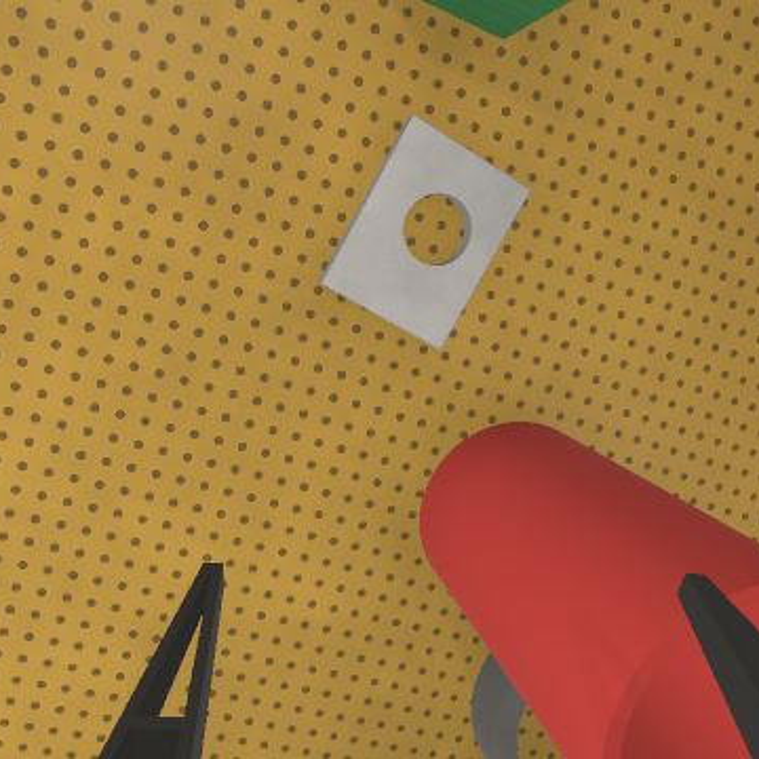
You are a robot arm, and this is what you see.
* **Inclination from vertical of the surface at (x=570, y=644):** 0°
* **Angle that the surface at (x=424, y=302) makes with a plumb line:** 90°
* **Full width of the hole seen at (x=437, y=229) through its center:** 3 cm
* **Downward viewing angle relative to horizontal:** 72°
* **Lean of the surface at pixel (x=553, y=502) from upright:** 0°
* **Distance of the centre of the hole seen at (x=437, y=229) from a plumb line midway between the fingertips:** 7 cm
